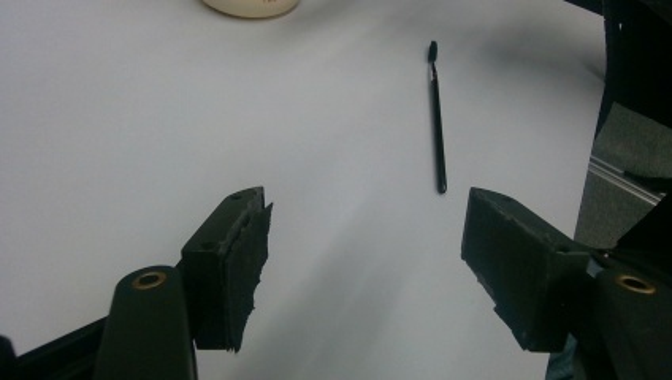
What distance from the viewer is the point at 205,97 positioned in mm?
238

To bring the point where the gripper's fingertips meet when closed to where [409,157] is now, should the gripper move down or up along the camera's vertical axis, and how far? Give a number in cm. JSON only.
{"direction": "up", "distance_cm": 2.8}

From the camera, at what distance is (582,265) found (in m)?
0.067

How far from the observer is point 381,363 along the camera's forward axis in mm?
158

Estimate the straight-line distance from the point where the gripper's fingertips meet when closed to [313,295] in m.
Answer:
0.078

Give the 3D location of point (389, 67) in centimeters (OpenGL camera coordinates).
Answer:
(4.6, 10.4, -29.1)

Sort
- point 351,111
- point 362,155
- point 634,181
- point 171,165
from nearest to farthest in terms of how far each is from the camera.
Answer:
point 171,165, point 362,155, point 351,111, point 634,181

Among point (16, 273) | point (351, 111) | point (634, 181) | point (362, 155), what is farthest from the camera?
point (634, 181)

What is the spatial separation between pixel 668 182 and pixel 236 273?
5.096ft

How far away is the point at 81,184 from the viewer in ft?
0.611

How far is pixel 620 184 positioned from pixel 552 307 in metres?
1.415

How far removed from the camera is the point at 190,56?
0.260 metres

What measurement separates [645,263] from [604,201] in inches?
36.00

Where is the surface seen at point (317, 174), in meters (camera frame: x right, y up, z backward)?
(-0.010, 0.009, -0.214)

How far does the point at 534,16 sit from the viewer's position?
1.287ft

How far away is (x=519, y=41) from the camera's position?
351 mm

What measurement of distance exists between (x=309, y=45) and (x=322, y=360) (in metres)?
0.243

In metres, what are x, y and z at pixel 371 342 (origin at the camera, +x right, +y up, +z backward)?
(0.018, -0.073, -0.162)

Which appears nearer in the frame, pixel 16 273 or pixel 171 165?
pixel 16 273

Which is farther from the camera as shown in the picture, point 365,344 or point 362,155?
point 362,155

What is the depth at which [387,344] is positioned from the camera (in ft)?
0.535

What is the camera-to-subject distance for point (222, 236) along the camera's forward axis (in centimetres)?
7.4

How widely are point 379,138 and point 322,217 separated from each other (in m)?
0.078

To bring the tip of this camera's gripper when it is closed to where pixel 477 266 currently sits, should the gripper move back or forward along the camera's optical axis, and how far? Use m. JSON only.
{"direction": "back", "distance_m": 0.021}

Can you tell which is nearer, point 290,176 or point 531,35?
point 290,176

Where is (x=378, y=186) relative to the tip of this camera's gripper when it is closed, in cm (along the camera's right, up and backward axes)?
(1.7, 0.9, -10.4)

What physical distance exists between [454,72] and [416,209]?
0.518 feet
